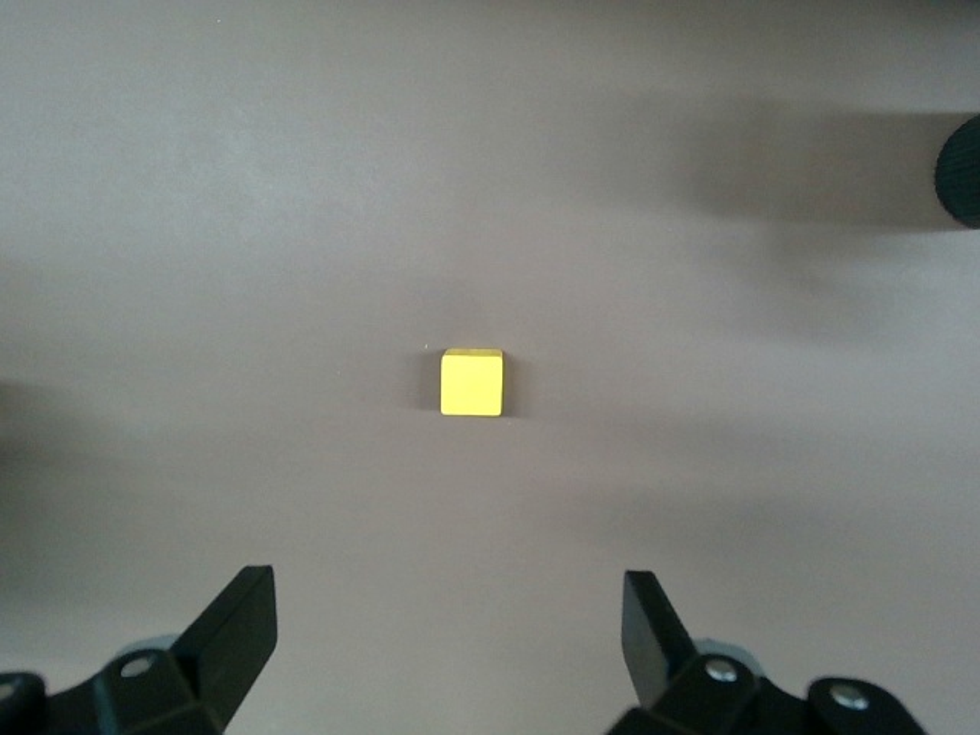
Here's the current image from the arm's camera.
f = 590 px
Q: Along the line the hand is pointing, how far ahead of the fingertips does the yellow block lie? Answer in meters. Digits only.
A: 0.325
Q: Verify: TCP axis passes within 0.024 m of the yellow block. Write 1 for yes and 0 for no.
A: 1
